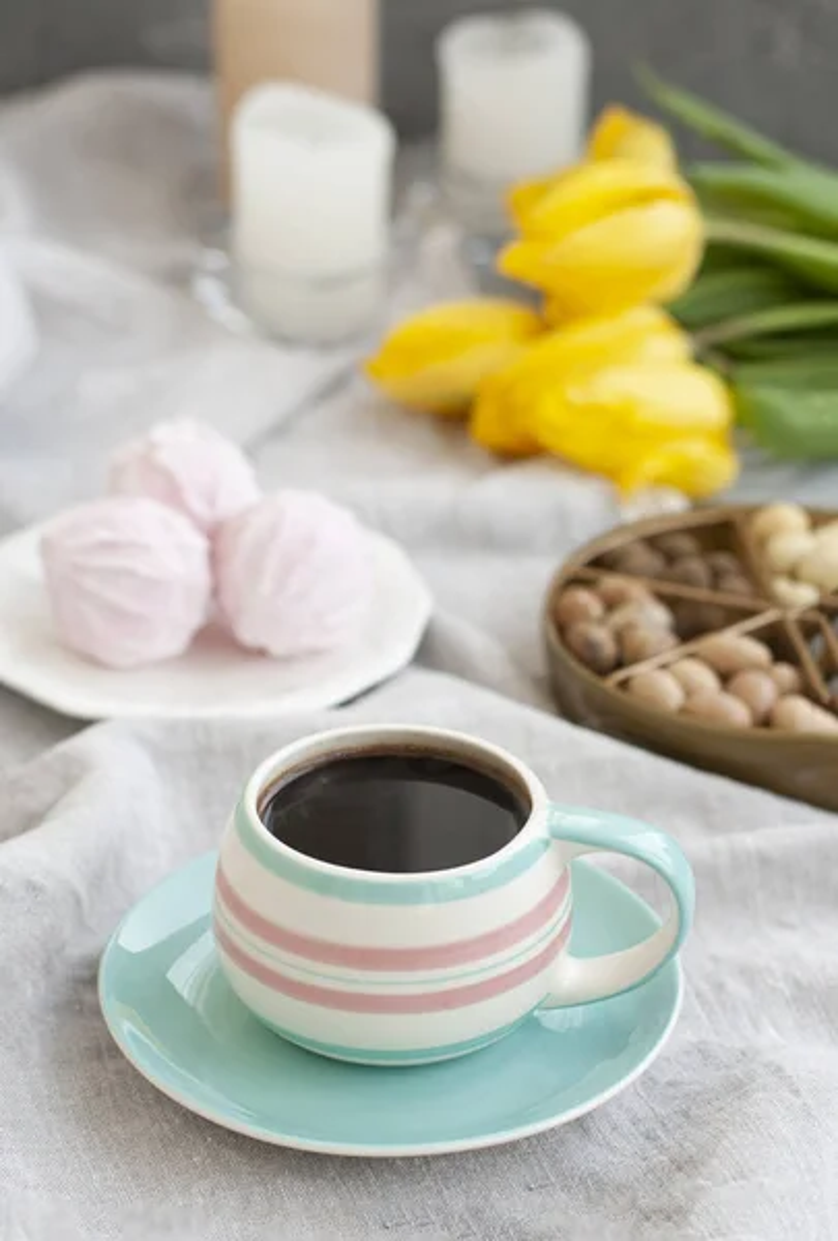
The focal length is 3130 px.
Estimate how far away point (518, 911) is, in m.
0.768
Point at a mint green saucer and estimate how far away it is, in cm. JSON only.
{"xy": [369, 1099], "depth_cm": 77.3}
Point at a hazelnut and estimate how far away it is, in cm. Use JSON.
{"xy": [733, 652], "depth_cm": 97.7}
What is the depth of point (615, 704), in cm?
95.8
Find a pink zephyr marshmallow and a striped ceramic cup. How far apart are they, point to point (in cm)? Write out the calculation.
Pink zephyr marshmallow: at (127, 580), depth: about 96.7 cm
Striped ceramic cup: at (425, 921), depth: about 75.7 cm
Offset across the image: about 12.5 cm
Depth offset = 96.7 - 75.7 = 21.0 cm
Straight-line distance = sqrt(offset across the image^2 + depth offset^2) = sqrt(12.5^2 + 21.0^2) = 24.4 cm
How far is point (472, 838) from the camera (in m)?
0.777
